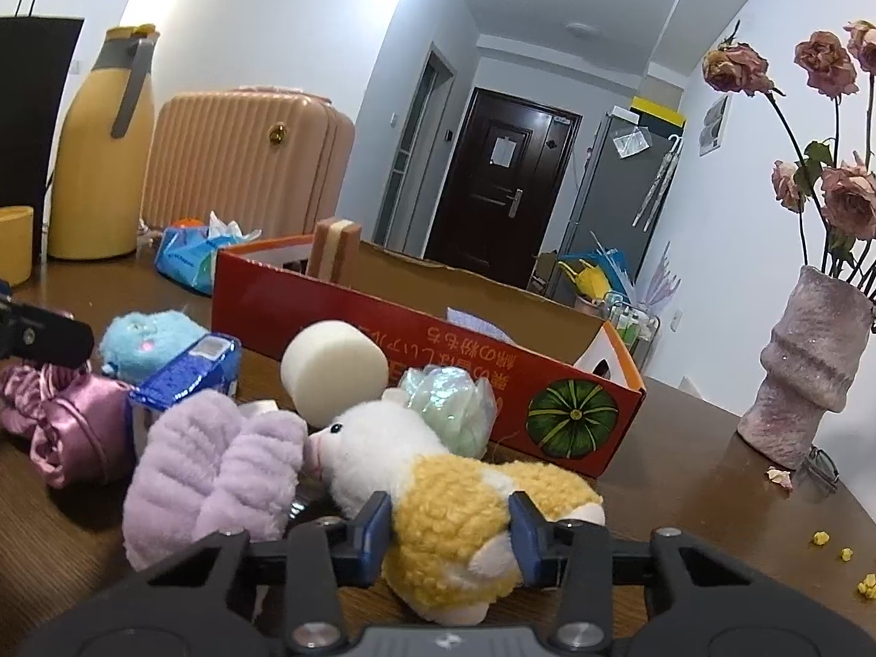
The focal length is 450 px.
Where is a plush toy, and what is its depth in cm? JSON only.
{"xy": [450, 562], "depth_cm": 13.0}
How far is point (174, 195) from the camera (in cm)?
52.8
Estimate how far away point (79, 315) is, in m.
0.293
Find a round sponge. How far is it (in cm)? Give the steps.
Position in the image: (333, 367)
Opposite edges: (287, 392), (376, 345)
Apparent span = sqrt((376 - 287)^2 + (392 - 345)^2) = 101 px
Real span ≈ 5.7 cm
Distance = focal length * real span / apparent span = 450 * 5.7 / 101 = 25.4 cm
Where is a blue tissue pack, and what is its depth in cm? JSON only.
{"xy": [212, 362], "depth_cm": 19.0}
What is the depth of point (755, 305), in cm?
103.7
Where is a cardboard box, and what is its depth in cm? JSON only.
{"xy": [562, 414], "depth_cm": 29.1}
